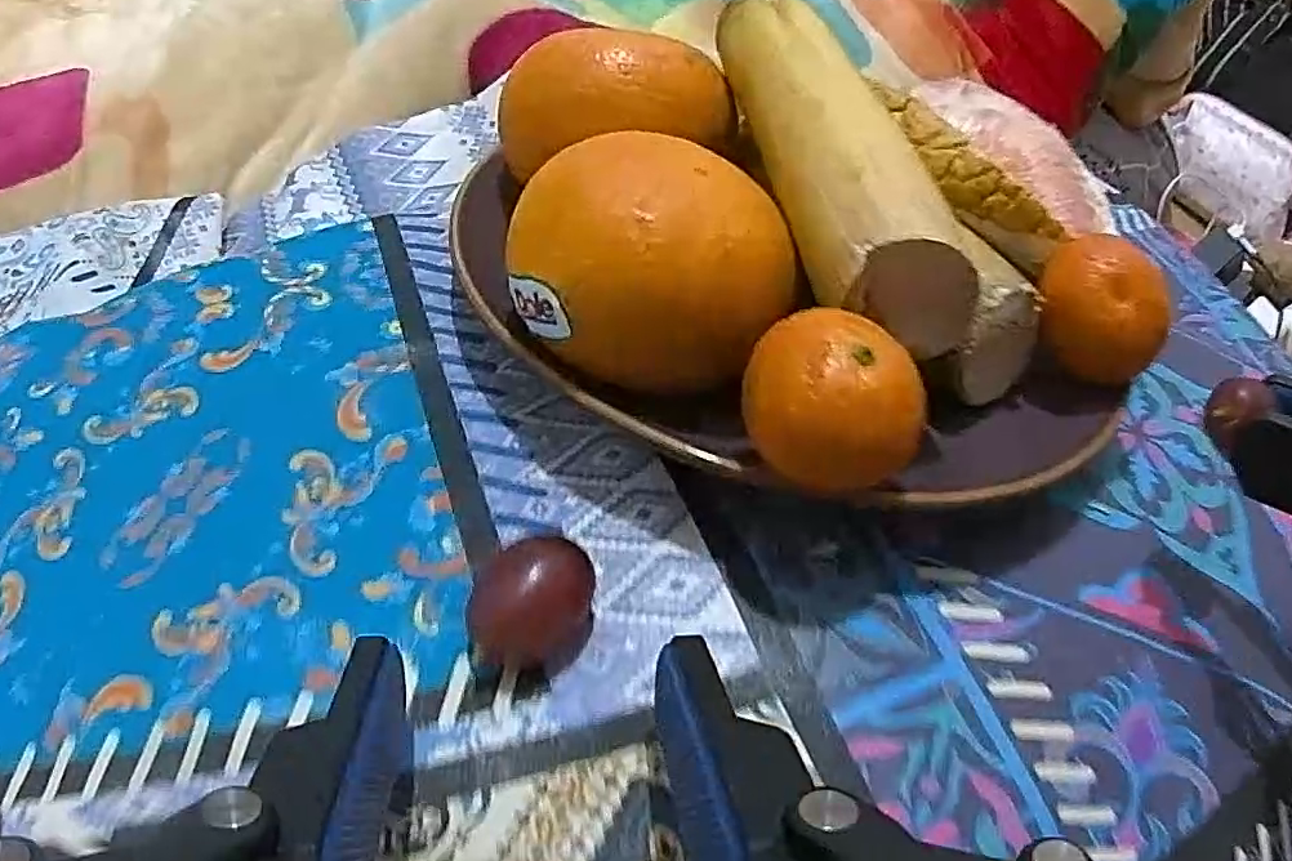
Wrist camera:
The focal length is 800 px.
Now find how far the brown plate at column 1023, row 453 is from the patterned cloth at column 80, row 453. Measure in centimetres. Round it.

22

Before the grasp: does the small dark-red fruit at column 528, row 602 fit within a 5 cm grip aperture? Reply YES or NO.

YES

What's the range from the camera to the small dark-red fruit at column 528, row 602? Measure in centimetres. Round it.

14

